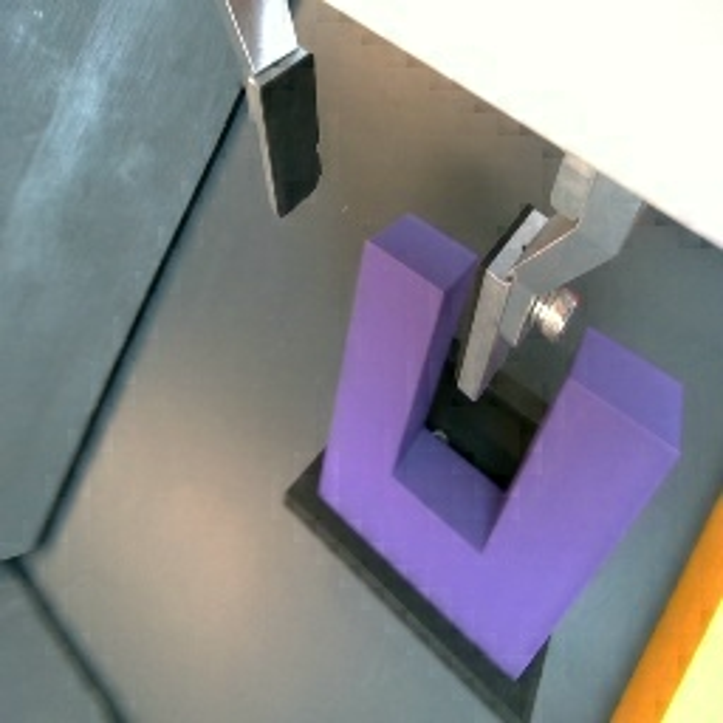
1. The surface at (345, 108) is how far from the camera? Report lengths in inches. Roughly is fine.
10
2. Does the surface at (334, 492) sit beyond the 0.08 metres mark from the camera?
yep
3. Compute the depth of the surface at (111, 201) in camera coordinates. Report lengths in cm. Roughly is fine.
27
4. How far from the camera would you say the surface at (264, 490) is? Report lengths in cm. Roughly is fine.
25
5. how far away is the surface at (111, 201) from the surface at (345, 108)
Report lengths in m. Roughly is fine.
0.15
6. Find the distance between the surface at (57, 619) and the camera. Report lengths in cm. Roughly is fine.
28
